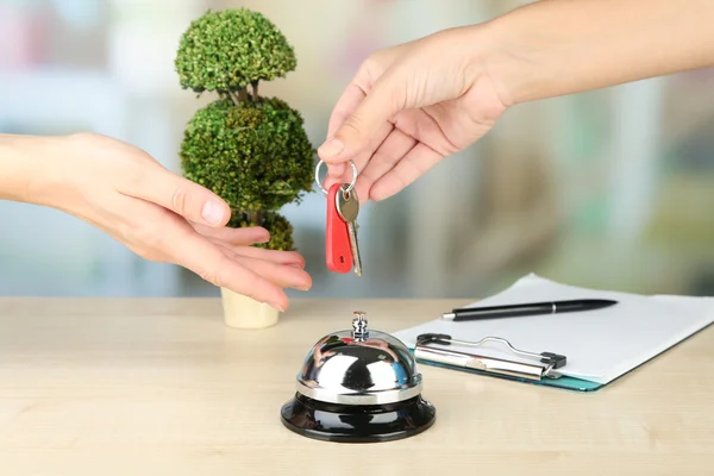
- What's the biggest dimension of the red key fob near (337,237)? Give it in mm. Format: JSON
- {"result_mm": 61}
- Tell me if the red key fob near (337,237) would slide into a 30 mm opening without touching the sides. Format: JSON
- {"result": true}
- Please tell me how long the black pen near (526,309) is. Give it in mm. Format: JSON
- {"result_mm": 145}
- Find the depth of the small plant pot near (246,311). Give it in mm. Format: JSON
- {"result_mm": 1279}
- 100 mm wide hole, the reception desk bell near (358,389) pass or not
Format: JSON
- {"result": true}
- To pick up the black pen near (526,309), how wide is it across? Give it in mm. Format: JSON
- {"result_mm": 9}
